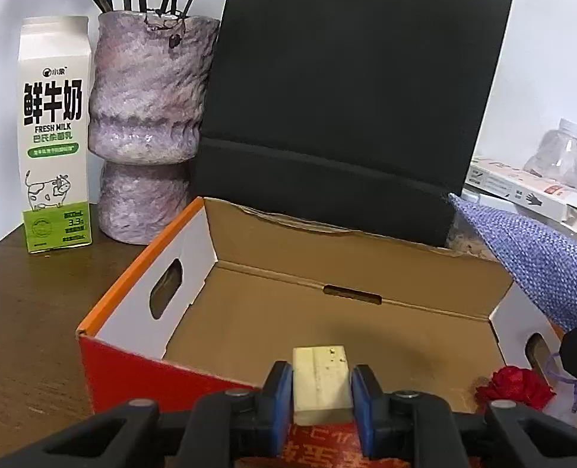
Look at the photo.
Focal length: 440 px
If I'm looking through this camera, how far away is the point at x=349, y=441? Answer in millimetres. approx. 214 millimetres
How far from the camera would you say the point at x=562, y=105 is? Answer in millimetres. approx. 462 millimetres
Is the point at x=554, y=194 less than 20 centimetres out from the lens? nope
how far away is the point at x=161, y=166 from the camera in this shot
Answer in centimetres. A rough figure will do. approx. 43 centimetres
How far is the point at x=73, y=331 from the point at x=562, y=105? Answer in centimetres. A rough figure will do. approx. 58 centimetres
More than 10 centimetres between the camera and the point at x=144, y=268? yep
